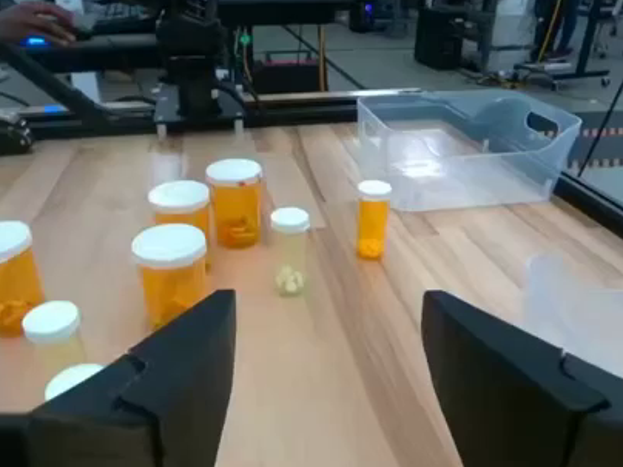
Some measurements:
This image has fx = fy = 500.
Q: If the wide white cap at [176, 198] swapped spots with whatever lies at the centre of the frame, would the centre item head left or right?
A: Left.
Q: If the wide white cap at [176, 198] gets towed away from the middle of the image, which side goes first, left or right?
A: Left.
